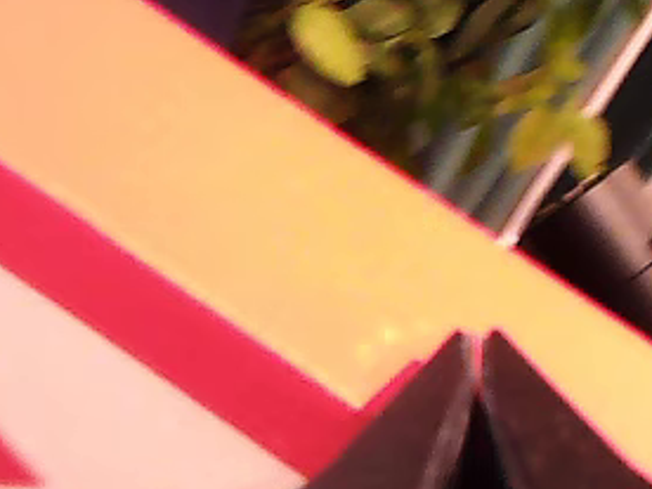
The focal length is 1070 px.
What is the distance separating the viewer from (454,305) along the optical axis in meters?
0.138

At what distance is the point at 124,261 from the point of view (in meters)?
0.122

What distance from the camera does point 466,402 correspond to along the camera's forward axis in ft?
0.376

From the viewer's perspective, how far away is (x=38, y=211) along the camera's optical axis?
4.86 inches

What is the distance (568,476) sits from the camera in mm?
95

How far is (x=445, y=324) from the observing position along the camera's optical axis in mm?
135

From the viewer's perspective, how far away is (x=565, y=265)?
17.55 inches

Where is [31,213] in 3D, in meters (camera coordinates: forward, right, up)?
(0.124, -0.032, 0.004)

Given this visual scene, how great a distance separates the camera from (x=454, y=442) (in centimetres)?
10.6

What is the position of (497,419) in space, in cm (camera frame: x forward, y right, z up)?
(10.8, 1.7, -1.8)

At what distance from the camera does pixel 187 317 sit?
4.83 inches
